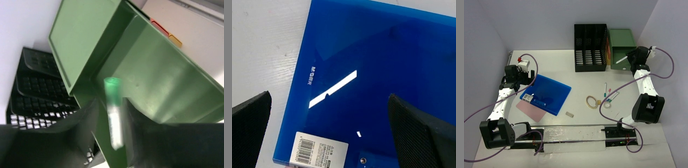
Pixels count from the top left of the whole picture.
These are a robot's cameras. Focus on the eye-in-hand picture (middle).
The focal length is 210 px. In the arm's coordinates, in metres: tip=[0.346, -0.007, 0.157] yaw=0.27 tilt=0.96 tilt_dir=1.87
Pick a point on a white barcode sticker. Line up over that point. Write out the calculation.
White barcode sticker: at (319, 149)
Where the gripper would land: (335, 92)
Offset right in the picture ≈ -0.020 m
Offset up in the picture ≈ -0.074 m
Picture right, in the arm's axes = (cos(yaw), sin(yaw)) = (cos(0.27), sin(0.27)) = (0.964, 0.267)
Picture up, in the arm's axes = (-sin(yaw), cos(yaw)) = (-0.267, 0.964)
Move = offset right × picture right + offset up × picture up = -0.020 × (0.964, 0.267) + (-0.074) × (-0.267, 0.964) = (0.000, -0.077) m
Target = tip + move = (0.346, -0.007) + (0.000, -0.077) = (0.346, -0.084) m
Distance to move = √(0.000² + (-0.077)²) = 0.077 m
Already lined up (within 0.02 m)? 0.077 ≥ 0.02, so no
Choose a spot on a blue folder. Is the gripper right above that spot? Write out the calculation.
Blue folder: at (407, 81)
Where the gripper would land: (335, 92)
Offset right in the picture ≈ 0.097 m
Offset up in the picture ≈ 0.017 m
Picture right, in the arm's axes = (cos(yaw), sin(yaw)) = (cos(0.27), sin(0.27)) = (0.964, 0.267)
Picture up, in the arm's axes = (-sin(yaw), cos(yaw)) = (-0.267, 0.964)
Move = offset right × picture right + offset up × picture up = 0.097 × (0.964, 0.267) + 0.017 × (-0.267, 0.964) = (0.089, 0.042) m
Target = tip + move = (0.346, -0.007) + (0.089, 0.042) = (0.435, 0.035) m
Distance to move = √(0.089² + 0.042²) = 0.098 m
Lined up (within 0.02 m)? 0.098 ≥ 0.02, so no
